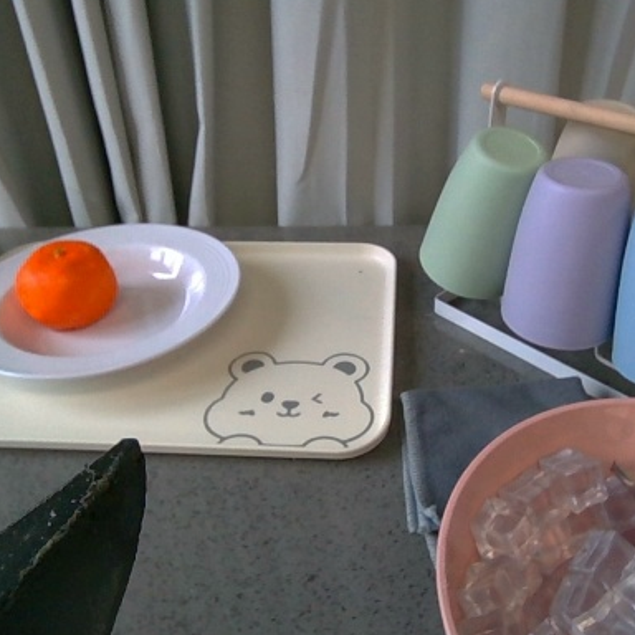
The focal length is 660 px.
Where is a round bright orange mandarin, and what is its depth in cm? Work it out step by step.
Location: (63, 281)
Endpoints: (22, 307), (108, 264)
Span in the image = √((108 − 22)² + (307 − 264)²) = 96 px
Real span ≈ 7.2 cm
Distance = focal length × real span / span in the image = 660 × 7.2 / 96 = 49.5 cm
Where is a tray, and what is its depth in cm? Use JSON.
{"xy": [288, 379], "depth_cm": 48.1}
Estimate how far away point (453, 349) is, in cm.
50.9
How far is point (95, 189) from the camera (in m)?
0.682
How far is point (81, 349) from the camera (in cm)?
51.9
